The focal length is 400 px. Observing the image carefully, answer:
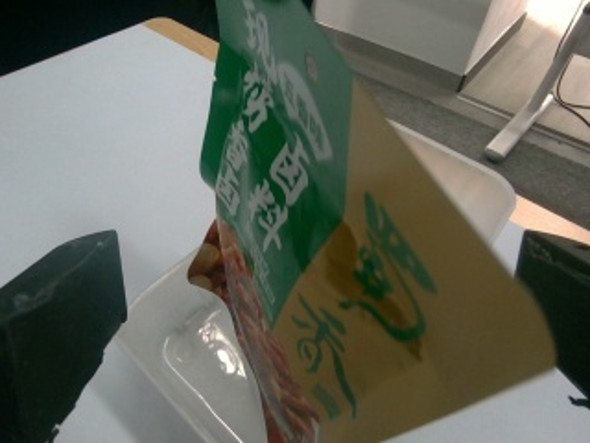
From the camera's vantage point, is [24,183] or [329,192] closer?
[329,192]

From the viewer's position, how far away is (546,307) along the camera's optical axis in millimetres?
79

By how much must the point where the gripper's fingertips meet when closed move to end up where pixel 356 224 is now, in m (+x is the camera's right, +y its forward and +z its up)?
(0.012, 0.000, 0.006)

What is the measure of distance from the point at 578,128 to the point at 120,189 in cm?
174.0

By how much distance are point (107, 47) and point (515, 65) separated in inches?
72.66

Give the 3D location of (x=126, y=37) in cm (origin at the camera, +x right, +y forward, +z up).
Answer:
(-23.6, 54.9, 25.7)

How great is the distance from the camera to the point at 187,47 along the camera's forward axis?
1.838ft

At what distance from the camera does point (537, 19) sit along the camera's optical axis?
2.121 metres

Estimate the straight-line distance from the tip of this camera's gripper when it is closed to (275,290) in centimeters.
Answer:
5.7

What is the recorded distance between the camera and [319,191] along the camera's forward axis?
0.422 ft

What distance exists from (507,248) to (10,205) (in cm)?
43.8

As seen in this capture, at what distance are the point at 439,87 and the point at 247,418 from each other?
168.7 cm

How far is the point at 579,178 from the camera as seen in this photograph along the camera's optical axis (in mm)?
1376

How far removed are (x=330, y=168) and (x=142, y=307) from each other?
0.747 ft

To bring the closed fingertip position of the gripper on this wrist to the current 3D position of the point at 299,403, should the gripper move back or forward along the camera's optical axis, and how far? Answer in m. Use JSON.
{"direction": "forward", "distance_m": 0.069}

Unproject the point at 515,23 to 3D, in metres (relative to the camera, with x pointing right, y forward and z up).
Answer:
(1.042, 1.920, 0.940)

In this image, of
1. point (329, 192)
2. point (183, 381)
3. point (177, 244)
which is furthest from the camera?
point (177, 244)

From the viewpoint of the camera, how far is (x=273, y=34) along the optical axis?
12.0 centimetres

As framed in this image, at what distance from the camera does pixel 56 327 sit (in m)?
0.063

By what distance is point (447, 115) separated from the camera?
1.549m

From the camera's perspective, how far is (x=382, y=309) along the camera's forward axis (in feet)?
0.363

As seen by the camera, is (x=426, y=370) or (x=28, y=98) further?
(x=28, y=98)

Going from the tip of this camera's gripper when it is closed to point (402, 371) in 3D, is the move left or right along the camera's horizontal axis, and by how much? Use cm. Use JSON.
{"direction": "right", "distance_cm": 2.5}

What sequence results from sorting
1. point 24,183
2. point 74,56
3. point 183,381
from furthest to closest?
point 74,56 → point 24,183 → point 183,381

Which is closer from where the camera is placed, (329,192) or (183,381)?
(329,192)

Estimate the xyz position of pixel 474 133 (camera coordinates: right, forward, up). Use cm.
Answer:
(65.9, 149.0, 32.2)

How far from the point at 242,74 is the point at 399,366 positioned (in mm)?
122
